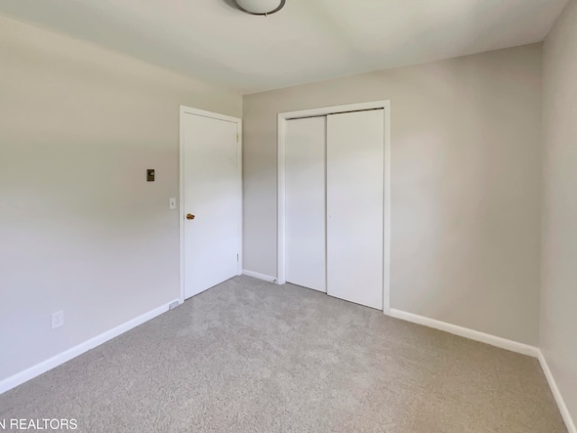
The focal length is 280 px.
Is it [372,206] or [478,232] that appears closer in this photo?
[478,232]

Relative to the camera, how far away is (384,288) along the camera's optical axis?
2731mm

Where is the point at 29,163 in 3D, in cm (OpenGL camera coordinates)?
(-172, 35, -185)

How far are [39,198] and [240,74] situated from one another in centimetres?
197

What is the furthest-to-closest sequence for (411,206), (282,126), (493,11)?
(282,126) > (411,206) > (493,11)

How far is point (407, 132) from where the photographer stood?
2.48 m

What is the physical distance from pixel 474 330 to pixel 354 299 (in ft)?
3.51

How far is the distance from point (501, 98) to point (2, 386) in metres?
3.96

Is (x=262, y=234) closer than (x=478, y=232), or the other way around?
(x=478, y=232)

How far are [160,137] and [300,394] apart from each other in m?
2.44

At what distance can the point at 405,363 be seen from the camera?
80.2 inches

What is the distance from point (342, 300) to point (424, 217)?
1240 mm

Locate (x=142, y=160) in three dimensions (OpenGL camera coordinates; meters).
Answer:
(-1.32, 0.50, -2.51)

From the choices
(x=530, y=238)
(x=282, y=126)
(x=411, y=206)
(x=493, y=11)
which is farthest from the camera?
(x=282, y=126)

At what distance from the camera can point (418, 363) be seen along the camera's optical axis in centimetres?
204

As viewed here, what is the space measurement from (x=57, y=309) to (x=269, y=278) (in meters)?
2.08

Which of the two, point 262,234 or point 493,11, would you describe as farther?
point 262,234

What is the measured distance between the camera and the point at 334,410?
1643 millimetres

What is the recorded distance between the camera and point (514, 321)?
2165mm

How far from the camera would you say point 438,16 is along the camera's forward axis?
168cm

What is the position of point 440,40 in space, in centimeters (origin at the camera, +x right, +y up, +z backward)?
(111, 128, -198)

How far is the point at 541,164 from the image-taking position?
198 cm

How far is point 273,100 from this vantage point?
3300 millimetres
